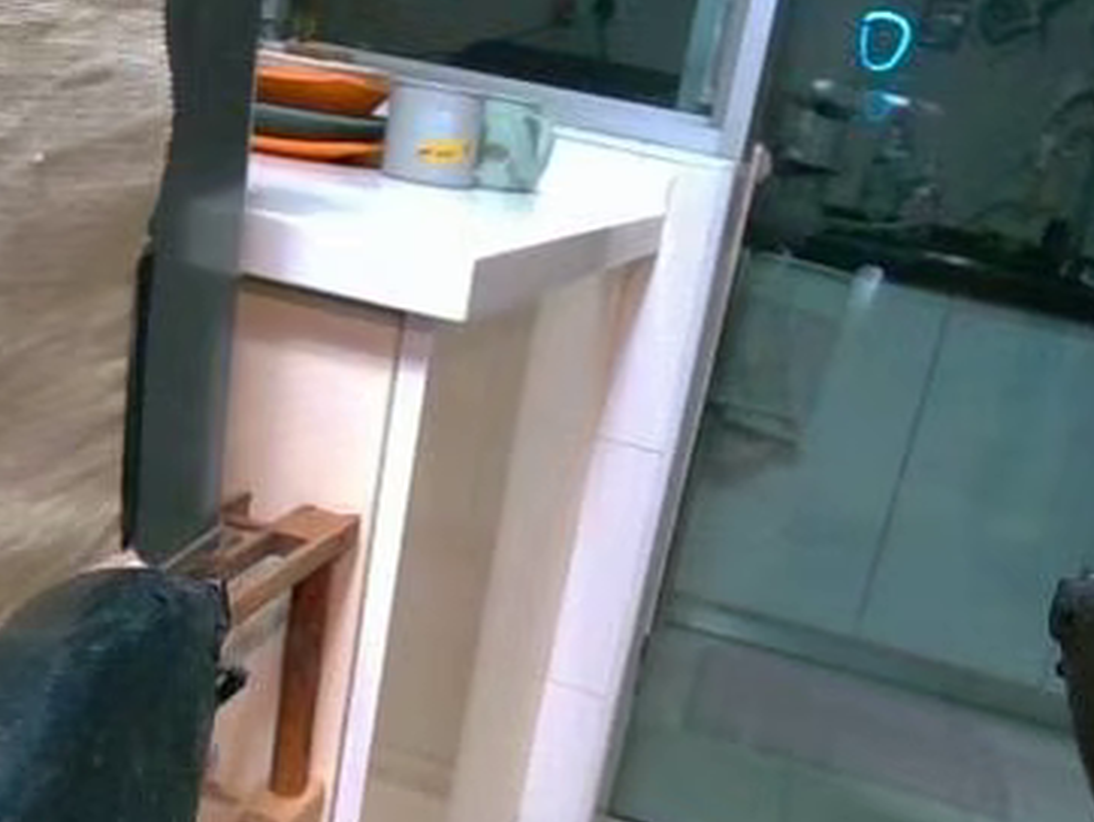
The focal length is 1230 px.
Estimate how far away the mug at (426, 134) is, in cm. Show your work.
True size: about 7.3 cm
Opposite edges: (384, 130), (477, 141)
Size in pixels = sqrt((477 - 384)^2 + (141 - 130)^2) = 94 px
Distance from the camera = focal length * true size / size in pixels = 1230 * 7.3 / 94 = 95.5 cm
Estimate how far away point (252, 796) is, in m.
0.737
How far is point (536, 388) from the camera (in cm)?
90.5
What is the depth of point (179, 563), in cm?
56.2
